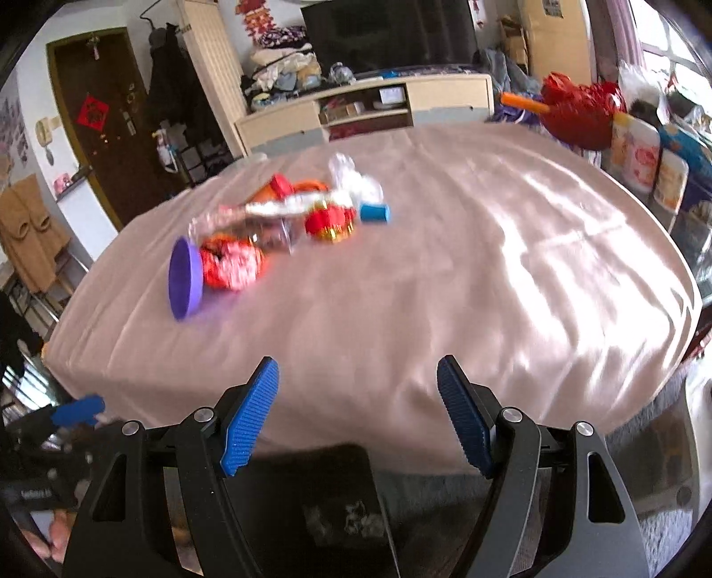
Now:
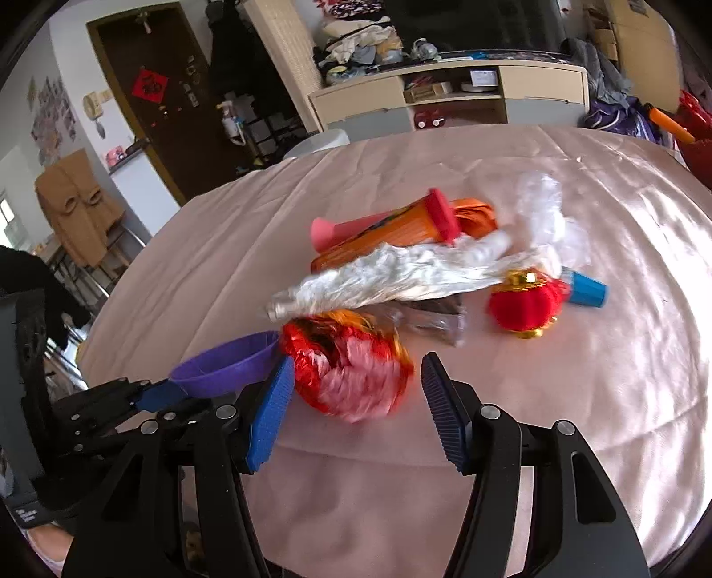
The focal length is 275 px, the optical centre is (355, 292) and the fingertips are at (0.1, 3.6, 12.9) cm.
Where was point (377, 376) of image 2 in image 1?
[244, 255]
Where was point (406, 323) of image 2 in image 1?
[262, 241]
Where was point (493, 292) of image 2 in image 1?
[306, 218]
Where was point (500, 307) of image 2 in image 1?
[309, 224]
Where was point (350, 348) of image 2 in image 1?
[225, 248]
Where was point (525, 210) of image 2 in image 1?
[334, 176]
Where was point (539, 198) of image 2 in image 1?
[338, 167]
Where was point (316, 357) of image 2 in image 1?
[214, 258]
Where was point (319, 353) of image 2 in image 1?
[215, 258]
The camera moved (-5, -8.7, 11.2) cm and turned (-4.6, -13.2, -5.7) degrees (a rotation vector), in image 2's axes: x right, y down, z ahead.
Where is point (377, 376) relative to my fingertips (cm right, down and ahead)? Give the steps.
In image 1: (244, 255)
Lens distortion: small
Corrected for the turn = (244, 255) rotated by (4.6, 13.2, 5.7) degrees = (316, 228)
Disparity in y = 228 − 376 = -148 px
Pixels from centre = 228 − 292 = -64 px
Depth = (focal length × move down − pixels from centre × move ahead) ÷ disparity = (275 × (-8.7) − (-64) × 11.2) ÷ (-148) = (-2392.5 − (-716.8)) ÷ (-148) = -1675.7 ÷ (-148) = 11.3 cm
Right of the camera = (x − centre x) × depth ÷ focal length = (377 − 355) × 11.3 ÷ 275 = 0.9 cm
Down from the camera = (y − centre y) × depth ÷ focal length = (376 − 292) × 11.3 ÷ 275 = 3.5 cm
Offset = (right, down, depth) − fingertips = (0.9, 3.5, 11.3) − (0.1, 3.6, 12.9) = (0.8, -0.1, -1.6) cm
Would the fingertips close on that exact spot? yes
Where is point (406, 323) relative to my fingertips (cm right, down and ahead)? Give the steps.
In image 1: (262, 241)
Lens distortion: small
Corrected for the turn = (262, 241) rotated by (4.6, 13.2, 5.7) degrees = (334, 215)
Disparity in y = 215 − 323 = -108 px
Pixels from centre = 215 − 292 = -77 px
Depth = (focal length × move down − pixels from centre × move ahead) ÷ disparity = (275 × (-8.7) − (-77) × 11.2) ÷ (-108) = (-2392.5 − (-862.4)) ÷ (-108) = -1530.1 ÷ (-108) = 14.2 cm
Right of the camera = (x − centre x) × depth ÷ focal length = (406 − 355) × 14.2 ÷ 275 = 2.6 cm
Down from the camera = (y − centre y) × depth ÷ focal length = (323 − 292) × 14.2 ÷ 275 = 1.6 cm
Offset = (right, down, depth) − fingertips = (2.6, 1.6, 14.2) − (0.1, 3.6, 12.9) = (2.5, -2.0, 1.3) cm
Would the fingertips close on that exact spot? no
